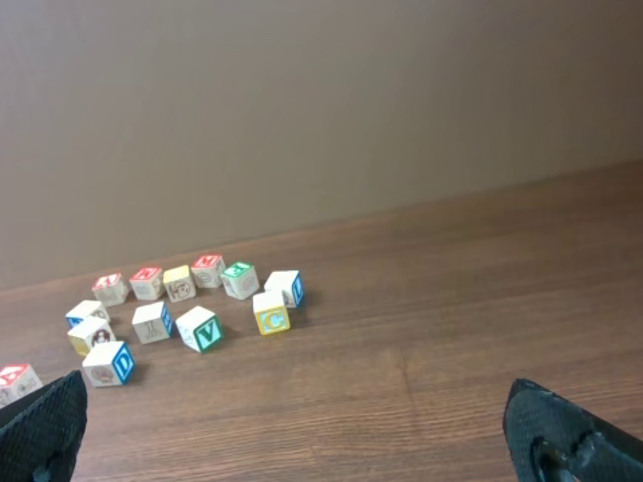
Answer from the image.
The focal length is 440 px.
### Does the spot at (344, 384) lie farther from the camera than the spot at (251, 133)?
nope

### How far back from the spot at (527, 362) is the spot at (520, 63) along the optical axis? Roughly is fine. Say it as you would aloud.
twenty-two centimetres

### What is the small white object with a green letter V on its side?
It is a toy letter block.

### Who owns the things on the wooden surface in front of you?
I can't tell from the photo who owns them.

### If I'm looking through this camera, how far away is the spot at (56, 437)? Roughly is fine. Say it as you would aloud.
eight centimetres

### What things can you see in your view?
I can see a group of letter blocks on a brown wooden surface, a plain wall behind them, and two dark gripper fingers.

### What's the depth of the wall near (273, 107) in this frame? Roughly is fine. Say it as you would aloud.
fifty-six centimetres

